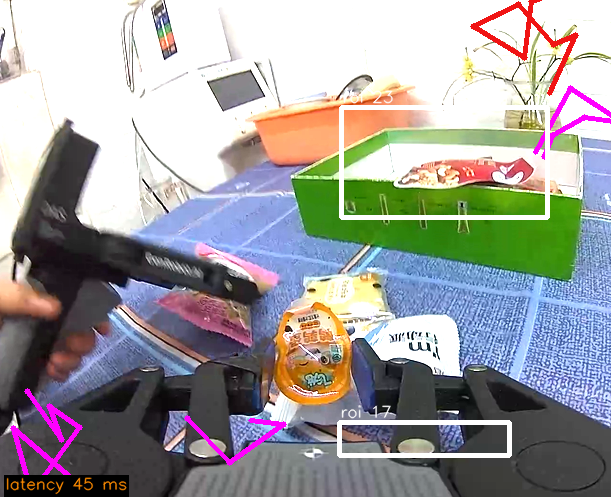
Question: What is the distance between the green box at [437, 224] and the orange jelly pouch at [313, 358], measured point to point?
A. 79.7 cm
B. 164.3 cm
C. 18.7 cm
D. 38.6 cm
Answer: C. 18.7 cm

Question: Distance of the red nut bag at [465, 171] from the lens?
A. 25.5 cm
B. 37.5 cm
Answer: A. 25.5 cm

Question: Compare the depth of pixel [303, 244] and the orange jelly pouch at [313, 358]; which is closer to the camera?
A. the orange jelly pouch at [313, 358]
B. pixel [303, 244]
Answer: A. the orange jelly pouch at [313, 358]

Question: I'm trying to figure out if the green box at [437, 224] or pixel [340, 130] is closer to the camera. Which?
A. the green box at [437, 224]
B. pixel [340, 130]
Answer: A. the green box at [437, 224]

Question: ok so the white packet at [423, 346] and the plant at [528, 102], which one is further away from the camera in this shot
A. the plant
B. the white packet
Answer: A. the plant

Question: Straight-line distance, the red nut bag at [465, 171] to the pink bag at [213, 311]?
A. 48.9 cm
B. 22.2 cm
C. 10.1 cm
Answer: B. 22.2 cm

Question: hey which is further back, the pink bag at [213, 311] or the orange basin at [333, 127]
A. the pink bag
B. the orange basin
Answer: B. the orange basin

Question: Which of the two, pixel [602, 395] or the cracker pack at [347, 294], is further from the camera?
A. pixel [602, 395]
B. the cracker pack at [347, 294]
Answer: B. the cracker pack at [347, 294]

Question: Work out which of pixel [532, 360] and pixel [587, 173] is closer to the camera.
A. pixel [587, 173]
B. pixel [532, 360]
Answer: B. pixel [532, 360]

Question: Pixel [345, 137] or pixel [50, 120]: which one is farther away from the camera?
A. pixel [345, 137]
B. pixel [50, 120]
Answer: B. pixel [50, 120]

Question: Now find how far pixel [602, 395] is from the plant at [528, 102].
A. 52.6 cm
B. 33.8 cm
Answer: A. 52.6 cm

